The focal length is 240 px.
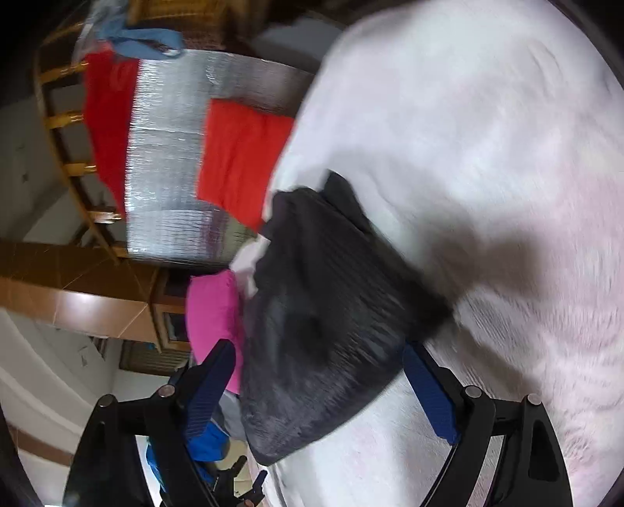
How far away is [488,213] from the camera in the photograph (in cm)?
11.0

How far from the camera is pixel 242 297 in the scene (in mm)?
646

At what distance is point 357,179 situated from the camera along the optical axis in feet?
0.797

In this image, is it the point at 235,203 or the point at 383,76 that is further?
the point at 235,203

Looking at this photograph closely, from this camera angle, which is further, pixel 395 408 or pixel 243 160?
pixel 243 160

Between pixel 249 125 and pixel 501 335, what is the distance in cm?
75.5

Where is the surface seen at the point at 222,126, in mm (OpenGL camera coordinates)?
(-302, 480, -634)

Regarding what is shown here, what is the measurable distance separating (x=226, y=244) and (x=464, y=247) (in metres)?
1.097

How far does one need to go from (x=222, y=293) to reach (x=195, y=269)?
2.151 ft

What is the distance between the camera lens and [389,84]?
0.189 meters

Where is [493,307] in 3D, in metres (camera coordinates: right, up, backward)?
(0.098, -0.019, -0.104)

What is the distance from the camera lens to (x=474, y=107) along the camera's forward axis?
107 mm

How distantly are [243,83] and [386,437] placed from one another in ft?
3.130

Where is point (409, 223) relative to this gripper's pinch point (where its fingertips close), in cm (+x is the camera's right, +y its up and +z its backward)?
(7.1, 7.5, -4.3)

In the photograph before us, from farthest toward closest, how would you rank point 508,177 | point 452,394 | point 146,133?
1. point 146,133
2. point 508,177
3. point 452,394

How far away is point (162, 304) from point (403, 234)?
43.69 inches

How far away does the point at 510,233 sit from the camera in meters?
0.096

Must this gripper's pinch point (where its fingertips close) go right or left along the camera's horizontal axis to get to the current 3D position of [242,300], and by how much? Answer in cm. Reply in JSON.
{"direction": "left", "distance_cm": 20.2}

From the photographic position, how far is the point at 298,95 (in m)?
0.691

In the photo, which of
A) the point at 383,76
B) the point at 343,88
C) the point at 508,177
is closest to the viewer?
the point at 508,177

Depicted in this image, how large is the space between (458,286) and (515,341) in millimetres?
51

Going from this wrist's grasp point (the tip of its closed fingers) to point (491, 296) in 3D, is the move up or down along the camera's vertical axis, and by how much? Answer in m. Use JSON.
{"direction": "up", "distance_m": 0.024}

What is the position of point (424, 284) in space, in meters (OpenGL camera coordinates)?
(0.076, -0.007, -0.154)

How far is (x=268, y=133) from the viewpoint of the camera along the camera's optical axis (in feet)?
1.940

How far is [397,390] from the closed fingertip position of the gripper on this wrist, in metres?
0.089

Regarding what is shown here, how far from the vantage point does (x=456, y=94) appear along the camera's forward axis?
11.9 centimetres

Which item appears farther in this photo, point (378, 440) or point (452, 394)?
point (378, 440)
